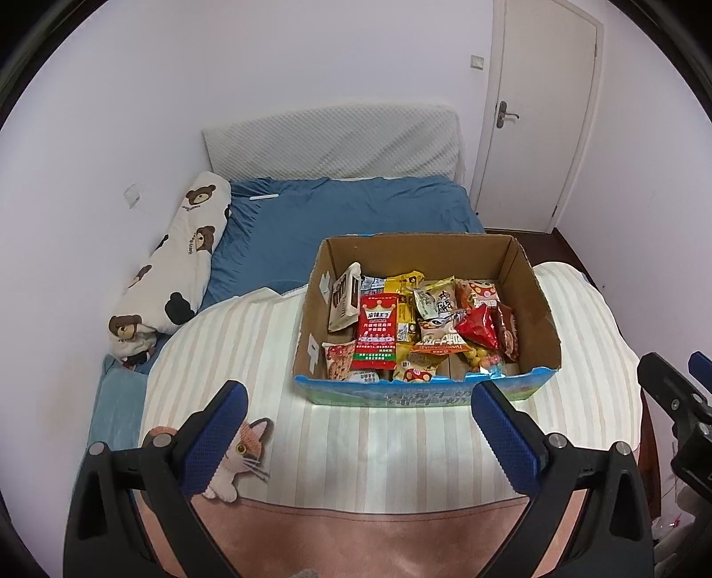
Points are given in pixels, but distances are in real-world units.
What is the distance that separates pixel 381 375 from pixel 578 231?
7.056ft

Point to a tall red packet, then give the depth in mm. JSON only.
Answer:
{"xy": [377, 331], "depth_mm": 391}

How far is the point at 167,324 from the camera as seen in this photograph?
2.503 feet

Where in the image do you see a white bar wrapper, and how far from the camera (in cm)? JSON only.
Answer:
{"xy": [345, 296], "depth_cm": 43.2}

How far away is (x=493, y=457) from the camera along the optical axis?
30.0 centimetres

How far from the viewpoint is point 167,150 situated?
3.120ft

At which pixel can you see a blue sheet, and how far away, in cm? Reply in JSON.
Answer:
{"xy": [338, 209], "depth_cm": 128.3}

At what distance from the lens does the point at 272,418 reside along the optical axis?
353mm

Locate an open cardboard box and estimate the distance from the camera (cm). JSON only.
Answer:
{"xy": [530, 285], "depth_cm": 36.3}

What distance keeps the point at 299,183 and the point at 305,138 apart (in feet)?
0.91

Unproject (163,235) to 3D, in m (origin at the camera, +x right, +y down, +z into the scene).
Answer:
(-0.928, -0.318, 1.025)

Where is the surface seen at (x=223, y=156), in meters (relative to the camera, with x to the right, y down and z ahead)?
(-0.822, -0.888, 1.344)

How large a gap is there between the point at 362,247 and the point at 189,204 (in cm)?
115.1

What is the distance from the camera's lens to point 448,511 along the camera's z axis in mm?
266

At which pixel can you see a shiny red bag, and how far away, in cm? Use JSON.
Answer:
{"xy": [479, 331], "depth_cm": 36.4}

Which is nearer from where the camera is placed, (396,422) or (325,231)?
(396,422)

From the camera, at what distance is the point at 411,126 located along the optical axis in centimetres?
127.8

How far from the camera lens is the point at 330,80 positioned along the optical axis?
109.8 cm

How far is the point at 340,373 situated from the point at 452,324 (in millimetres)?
168

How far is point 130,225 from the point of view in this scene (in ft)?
2.61

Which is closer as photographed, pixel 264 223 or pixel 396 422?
pixel 396 422

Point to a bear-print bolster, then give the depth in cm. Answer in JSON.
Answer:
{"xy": [178, 262], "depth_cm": 94.3}
